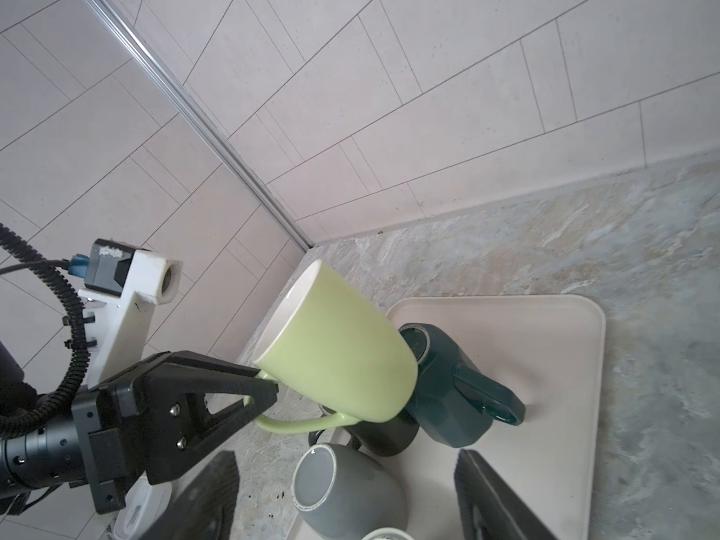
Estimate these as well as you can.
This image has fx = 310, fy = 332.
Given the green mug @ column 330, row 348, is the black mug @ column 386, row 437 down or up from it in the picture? down
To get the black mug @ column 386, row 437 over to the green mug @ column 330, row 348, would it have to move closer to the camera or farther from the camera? closer
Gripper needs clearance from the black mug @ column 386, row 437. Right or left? left
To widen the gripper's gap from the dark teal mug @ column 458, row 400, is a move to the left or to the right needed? left
